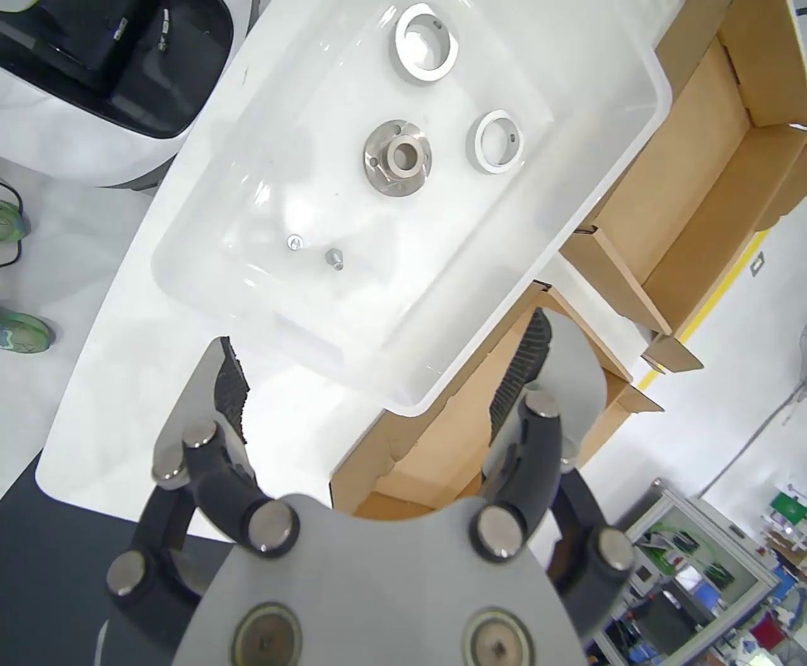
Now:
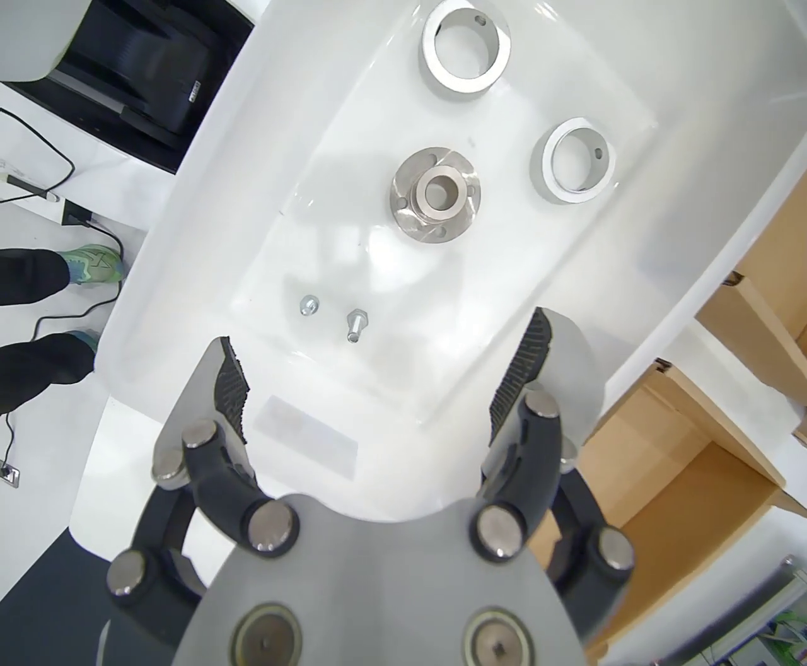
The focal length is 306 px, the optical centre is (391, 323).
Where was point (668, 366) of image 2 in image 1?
[549, 287]
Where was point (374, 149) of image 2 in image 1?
[351, 116]
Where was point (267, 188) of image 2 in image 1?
[259, 139]
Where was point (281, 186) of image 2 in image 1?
[272, 138]
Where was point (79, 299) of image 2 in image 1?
out of view
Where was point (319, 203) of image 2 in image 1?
[304, 156]
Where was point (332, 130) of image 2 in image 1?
[317, 96]
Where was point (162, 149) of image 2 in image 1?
[82, 89]
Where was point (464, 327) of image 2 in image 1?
[416, 265]
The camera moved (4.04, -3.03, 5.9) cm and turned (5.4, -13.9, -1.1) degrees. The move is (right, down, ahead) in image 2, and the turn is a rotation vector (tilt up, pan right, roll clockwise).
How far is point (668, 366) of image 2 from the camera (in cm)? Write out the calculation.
Match in image 1: (549, 287)
Lens distortion: too large to triangulate
Depth: about 16.4 cm
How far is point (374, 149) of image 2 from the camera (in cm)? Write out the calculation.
Match in image 1: (351, 116)
Lens distortion: small
Corrected for the turn = (351, 116) rotated by (-5.4, 13.9, 1.1) degrees = (429, 156)
Disparity in x = 429 - 374 = 55 px
Pixels from centre = 429 - 391 = 38 px
Depth = (focal length * move right - pixels from centre * move ahead) / disparity = (306 * 4.04 - 38 * 5.9) / 55 = (1236.24 - 224.2) / 55 = 1012.04 / 55 = 18.4 cm
